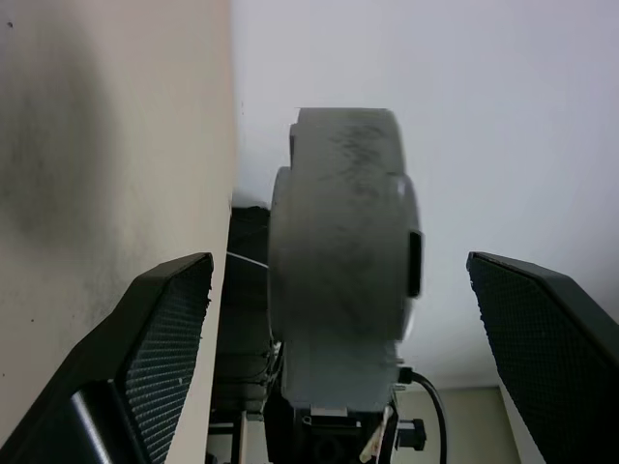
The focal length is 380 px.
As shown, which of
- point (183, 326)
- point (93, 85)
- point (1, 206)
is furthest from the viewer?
point (93, 85)

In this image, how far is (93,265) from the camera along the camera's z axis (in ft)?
0.62

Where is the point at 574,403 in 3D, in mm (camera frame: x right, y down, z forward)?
(47, 30, 64)

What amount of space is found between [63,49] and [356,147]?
149 millimetres

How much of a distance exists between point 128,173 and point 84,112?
5.7 centimetres

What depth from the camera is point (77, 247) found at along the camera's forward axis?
174mm

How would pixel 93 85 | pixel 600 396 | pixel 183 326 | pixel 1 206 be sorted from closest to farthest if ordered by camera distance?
pixel 600 396, pixel 183 326, pixel 1 206, pixel 93 85

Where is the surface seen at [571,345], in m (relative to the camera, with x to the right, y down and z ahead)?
(0.046, 0.020, 0.064)

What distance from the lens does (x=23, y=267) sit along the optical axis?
0.14 metres

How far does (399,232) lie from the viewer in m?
0.08

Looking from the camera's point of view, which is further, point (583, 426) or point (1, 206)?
point (1, 206)

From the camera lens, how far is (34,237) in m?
0.14

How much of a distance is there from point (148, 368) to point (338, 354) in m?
0.04

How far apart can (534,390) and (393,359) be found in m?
0.03

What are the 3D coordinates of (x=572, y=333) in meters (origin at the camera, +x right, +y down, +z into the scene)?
(0.046, 0.017, 0.064)

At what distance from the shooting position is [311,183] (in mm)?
89

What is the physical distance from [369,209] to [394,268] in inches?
0.56

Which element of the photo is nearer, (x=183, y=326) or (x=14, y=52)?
(x=183, y=326)

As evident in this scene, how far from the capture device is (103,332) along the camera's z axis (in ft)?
0.21

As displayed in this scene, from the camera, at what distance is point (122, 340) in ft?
0.20

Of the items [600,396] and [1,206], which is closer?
[600,396]

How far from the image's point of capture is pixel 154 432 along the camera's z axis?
0.225ft

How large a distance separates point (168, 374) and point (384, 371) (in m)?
0.05
